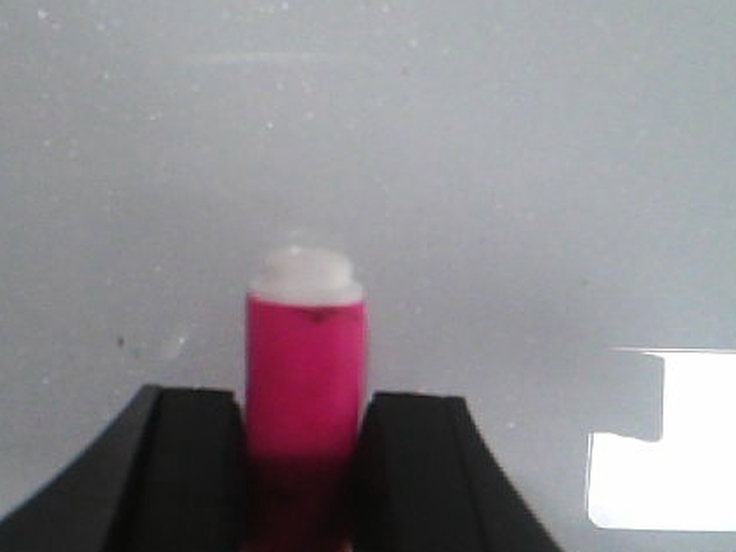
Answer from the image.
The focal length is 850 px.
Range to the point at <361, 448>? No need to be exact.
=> The point at <361, 448> sits about 110 mm away.
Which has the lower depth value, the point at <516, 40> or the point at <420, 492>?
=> The point at <420, 492> is in front.
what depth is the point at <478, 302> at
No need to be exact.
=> Approximately 126 mm.
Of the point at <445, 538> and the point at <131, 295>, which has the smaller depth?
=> It's the point at <445, 538>.
